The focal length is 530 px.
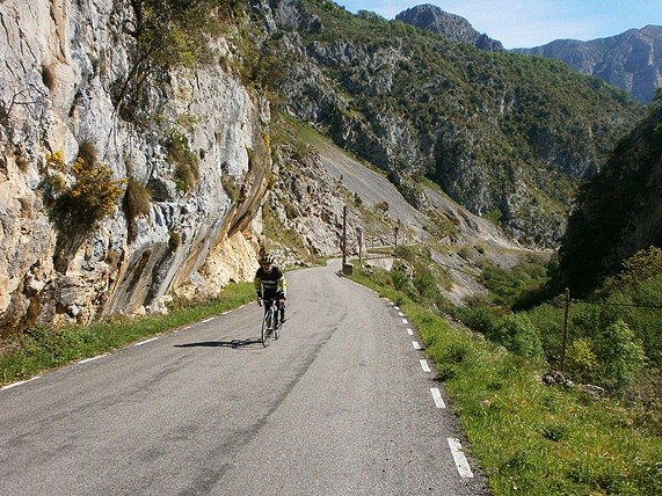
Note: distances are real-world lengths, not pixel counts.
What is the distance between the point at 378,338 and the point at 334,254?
6535cm

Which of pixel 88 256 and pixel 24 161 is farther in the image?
pixel 88 256

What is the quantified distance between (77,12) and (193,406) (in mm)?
10215

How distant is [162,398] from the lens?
724 centimetres

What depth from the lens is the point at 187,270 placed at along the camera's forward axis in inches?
801

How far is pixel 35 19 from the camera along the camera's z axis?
10.6 meters

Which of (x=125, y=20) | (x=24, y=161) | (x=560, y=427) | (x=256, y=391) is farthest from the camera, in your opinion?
(x=125, y=20)

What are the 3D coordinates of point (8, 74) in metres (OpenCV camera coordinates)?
(-5.83, -3.13, 9.56)

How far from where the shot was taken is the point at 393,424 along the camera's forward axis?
660cm

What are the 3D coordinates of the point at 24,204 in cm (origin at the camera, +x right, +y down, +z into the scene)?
(-559, -79, 965)

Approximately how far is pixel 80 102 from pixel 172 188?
463 centimetres

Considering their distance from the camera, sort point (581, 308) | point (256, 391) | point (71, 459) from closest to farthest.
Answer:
point (71, 459), point (256, 391), point (581, 308)

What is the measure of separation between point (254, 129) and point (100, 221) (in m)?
16.4

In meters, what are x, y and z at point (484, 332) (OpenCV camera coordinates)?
(10.29, 5.66, 35.69)

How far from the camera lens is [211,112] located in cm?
2042

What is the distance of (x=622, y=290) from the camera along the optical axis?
33596mm

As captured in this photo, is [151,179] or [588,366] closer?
[151,179]

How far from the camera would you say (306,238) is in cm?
7349

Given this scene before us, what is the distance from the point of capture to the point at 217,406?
22.8 feet

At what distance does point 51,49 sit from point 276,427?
9414 mm

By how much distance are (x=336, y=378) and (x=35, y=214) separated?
6.40 metres

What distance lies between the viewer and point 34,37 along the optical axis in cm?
1046

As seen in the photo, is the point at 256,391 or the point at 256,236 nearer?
the point at 256,391
